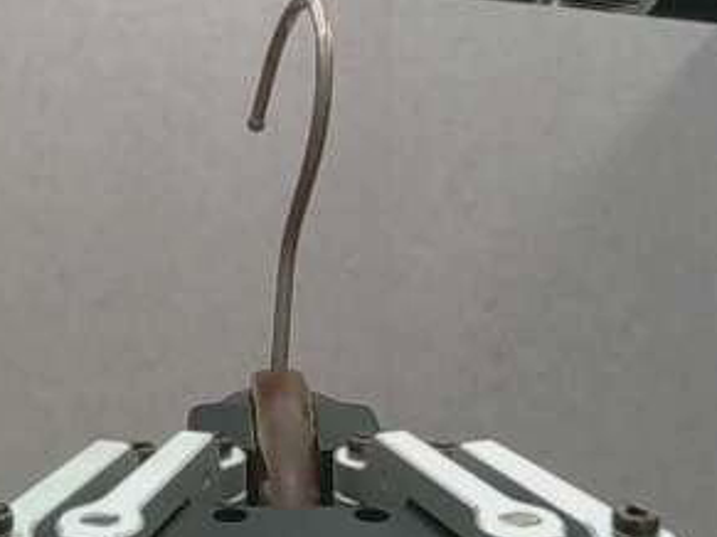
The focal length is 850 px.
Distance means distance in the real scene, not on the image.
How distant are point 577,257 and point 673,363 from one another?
0.215m

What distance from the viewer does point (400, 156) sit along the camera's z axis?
144.4 cm

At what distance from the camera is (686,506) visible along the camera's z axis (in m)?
1.366

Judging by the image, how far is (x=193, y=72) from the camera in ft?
4.597

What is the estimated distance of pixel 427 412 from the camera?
4.328 feet

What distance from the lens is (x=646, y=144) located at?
156.7 cm

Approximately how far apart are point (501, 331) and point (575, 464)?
21.5cm

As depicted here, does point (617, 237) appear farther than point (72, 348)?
Yes

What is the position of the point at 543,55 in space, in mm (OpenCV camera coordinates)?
(334, -393, 1579)

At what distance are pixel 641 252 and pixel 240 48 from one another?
75.4 centimetres

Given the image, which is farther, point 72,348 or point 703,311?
point 703,311

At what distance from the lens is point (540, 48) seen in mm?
1582

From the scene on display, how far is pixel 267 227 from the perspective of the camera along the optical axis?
1347 mm

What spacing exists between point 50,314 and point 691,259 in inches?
41.02

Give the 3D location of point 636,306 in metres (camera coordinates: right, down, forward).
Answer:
(0.442, 0.054, 1.462)

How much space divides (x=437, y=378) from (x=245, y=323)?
300 mm

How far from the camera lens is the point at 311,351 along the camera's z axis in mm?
1300

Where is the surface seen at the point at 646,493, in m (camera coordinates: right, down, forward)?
(0.386, 0.300, 1.268)

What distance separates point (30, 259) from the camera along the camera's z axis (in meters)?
1.237

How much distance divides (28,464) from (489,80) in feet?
3.240
